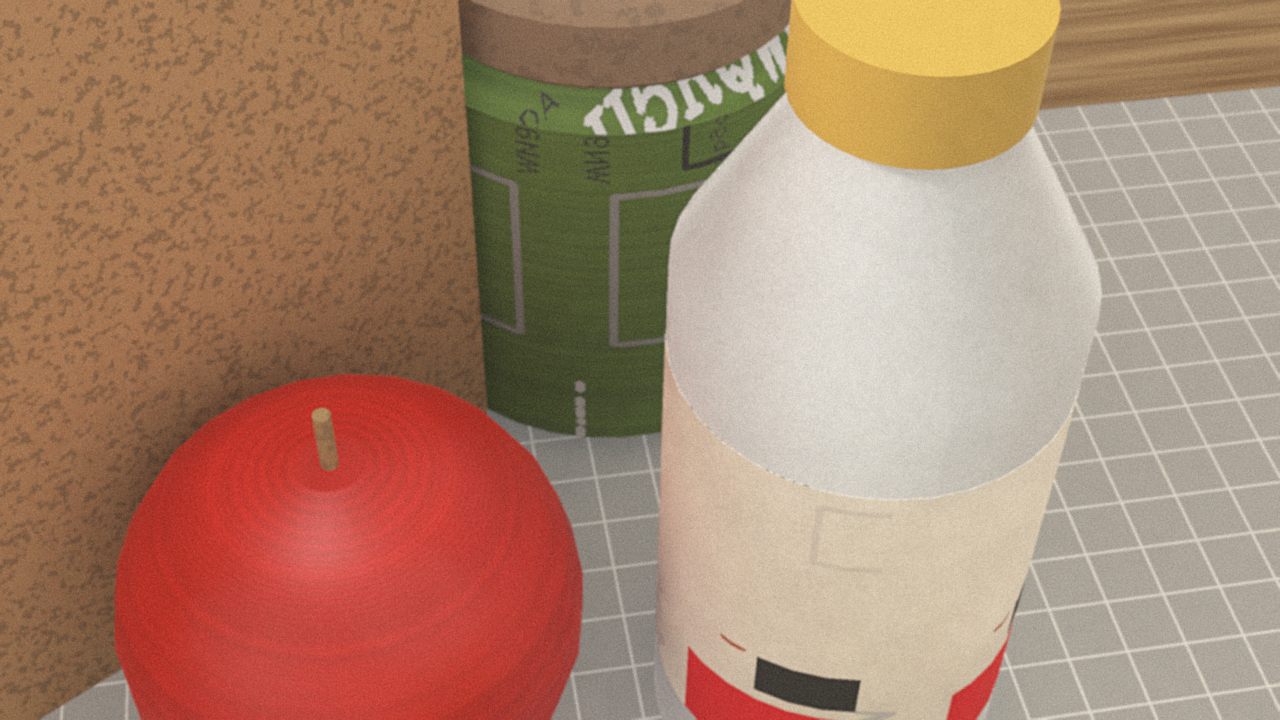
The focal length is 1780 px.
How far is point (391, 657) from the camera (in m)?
0.237
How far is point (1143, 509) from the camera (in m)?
0.326
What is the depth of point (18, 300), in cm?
23.9
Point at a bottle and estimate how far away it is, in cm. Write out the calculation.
Pixel: (869, 373)
Edges: (665, 353), (1084, 367)
Span in pixels = √((1084 − 665)² + (367 − 353)²) = 419 px
Physical span ≈ 5.3 cm
Distance from the camera = focal length × physical span ÷ span in pixels = 1780 × 5.3 ÷ 419 = 22.5 cm
